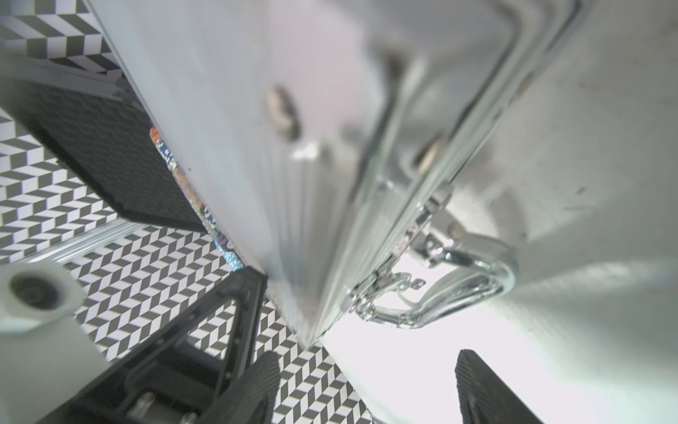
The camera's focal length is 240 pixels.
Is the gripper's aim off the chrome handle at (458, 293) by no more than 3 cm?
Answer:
no
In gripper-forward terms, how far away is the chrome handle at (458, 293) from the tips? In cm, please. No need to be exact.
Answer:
3 cm
